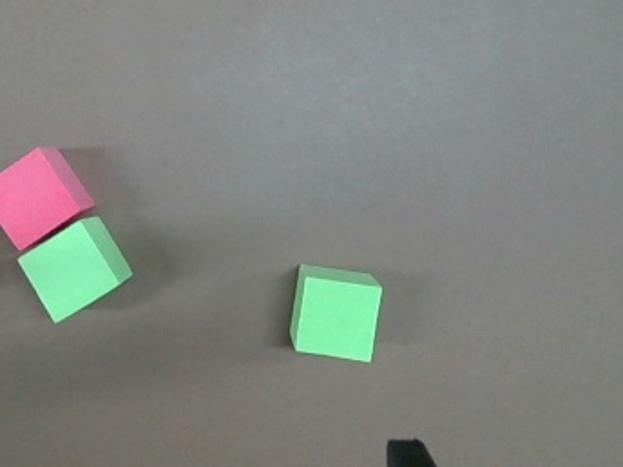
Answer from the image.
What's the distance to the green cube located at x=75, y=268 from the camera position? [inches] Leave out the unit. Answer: 20.6
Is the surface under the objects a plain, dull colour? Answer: Yes, the surface is a plain greyish brown.
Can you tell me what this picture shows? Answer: Two green cubes and one pink cube rest on a plain greyish-brown surface, with a small black object poking in at the bottom edge.
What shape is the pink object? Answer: The pink object is a cube.
